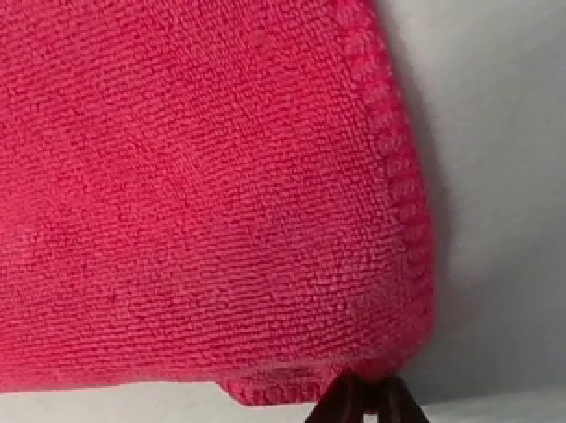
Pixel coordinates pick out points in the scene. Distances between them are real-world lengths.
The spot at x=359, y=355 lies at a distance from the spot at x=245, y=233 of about 3 cm.
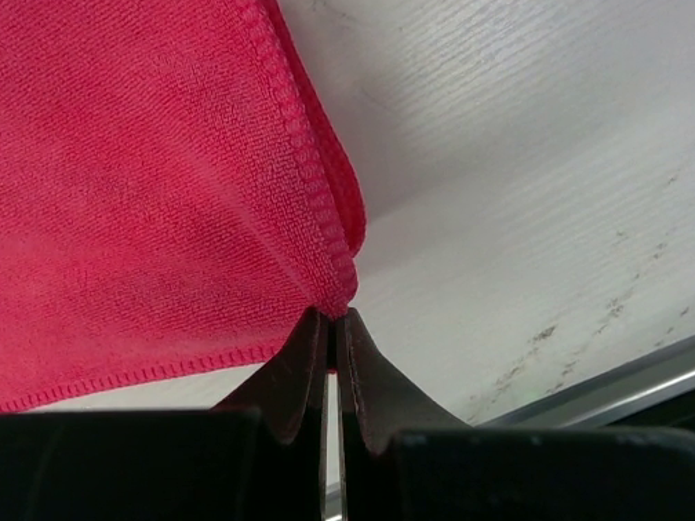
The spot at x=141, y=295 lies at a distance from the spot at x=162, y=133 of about 6 cm.
